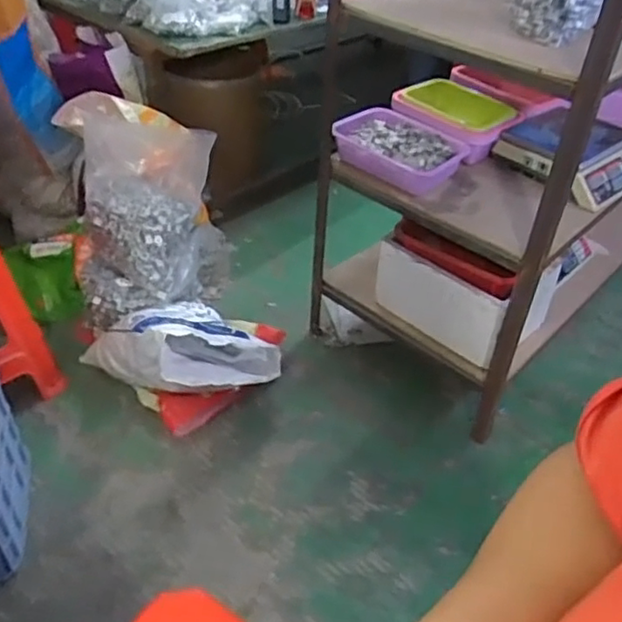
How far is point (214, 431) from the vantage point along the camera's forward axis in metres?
1.64

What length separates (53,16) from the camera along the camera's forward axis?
205.0 centimetres

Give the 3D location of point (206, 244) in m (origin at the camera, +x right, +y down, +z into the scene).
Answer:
(-0.327, -0.211, 2.004)

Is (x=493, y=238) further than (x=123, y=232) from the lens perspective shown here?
No

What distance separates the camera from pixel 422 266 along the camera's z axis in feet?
4.81

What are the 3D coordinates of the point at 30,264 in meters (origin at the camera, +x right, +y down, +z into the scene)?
(-0.865, -0.147, 2.024)

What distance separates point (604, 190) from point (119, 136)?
119.3 cm

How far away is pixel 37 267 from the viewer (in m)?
2.04

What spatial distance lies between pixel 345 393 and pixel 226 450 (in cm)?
33.4

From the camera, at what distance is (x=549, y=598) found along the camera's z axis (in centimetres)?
31.1

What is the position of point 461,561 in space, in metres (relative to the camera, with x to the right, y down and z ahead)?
(0.319, 0.528, 1.350)

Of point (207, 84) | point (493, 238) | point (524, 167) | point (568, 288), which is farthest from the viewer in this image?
point (207, 84)

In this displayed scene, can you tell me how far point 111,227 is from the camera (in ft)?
5.35

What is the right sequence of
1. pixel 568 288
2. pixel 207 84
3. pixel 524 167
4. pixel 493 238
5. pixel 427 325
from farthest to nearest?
pixel 207 84 > pixel 568 288 > pixel 427 325 > pixel 524 167 > pixel 493 238

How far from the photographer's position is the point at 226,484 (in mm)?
1526

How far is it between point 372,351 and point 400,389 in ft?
0.48

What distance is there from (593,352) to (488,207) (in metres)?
0.70

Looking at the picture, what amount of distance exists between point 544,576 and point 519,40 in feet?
3.29

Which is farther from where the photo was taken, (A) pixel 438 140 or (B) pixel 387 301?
(B) pixel 387 301

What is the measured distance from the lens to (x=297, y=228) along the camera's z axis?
2265 mm

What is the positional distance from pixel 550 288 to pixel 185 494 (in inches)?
40.58

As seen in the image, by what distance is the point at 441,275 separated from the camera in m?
1.43

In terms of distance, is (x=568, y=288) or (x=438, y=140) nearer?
(x=438, y=140)
